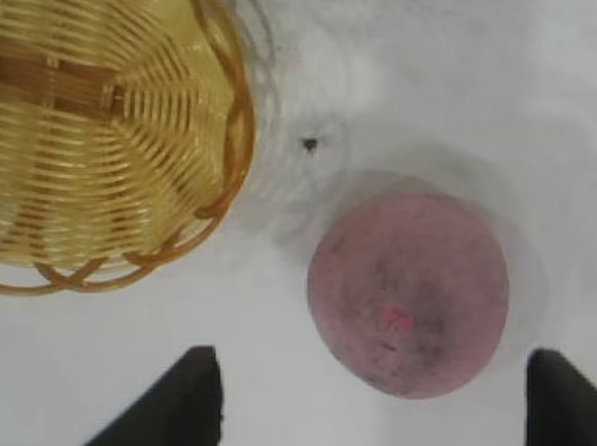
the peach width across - 6.3 centimetres
